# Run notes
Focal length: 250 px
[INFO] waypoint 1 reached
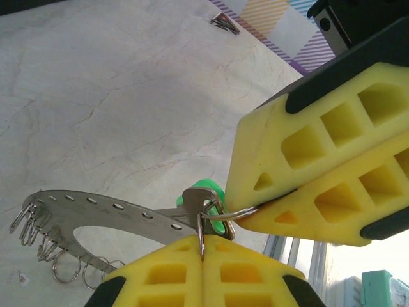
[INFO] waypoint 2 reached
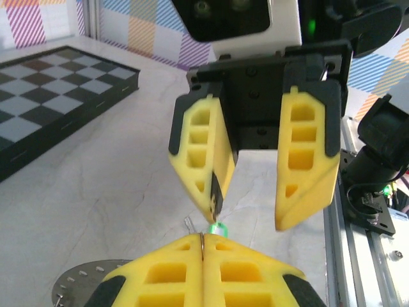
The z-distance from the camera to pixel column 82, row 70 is 46.4 centimetres.
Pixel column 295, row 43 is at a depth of 14.2 centimetres.
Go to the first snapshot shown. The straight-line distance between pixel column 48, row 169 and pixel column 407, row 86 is 24.0 centimetres.
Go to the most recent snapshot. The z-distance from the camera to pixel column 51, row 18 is 65.1 centimetres.
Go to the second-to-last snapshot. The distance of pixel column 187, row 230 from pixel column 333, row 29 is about 10.7 centimetres.
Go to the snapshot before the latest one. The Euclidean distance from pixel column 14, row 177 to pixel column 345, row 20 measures 24.1 centimetres.
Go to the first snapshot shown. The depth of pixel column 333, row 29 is 11.0 centimetres.
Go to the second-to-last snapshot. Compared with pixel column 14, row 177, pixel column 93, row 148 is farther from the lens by 4.4 centimetres.
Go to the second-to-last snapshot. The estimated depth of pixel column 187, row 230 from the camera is 10.1 centimetres.
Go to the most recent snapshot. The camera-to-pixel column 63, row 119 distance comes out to 34.9 centimetres.
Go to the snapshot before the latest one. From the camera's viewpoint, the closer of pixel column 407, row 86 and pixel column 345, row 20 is pixel column 407, row 86.
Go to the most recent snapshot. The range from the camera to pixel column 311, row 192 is 10.3 centimetres.
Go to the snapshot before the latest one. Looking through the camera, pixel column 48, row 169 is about 21.5 centimetres away.
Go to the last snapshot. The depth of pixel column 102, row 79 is 45.3 centimetres.
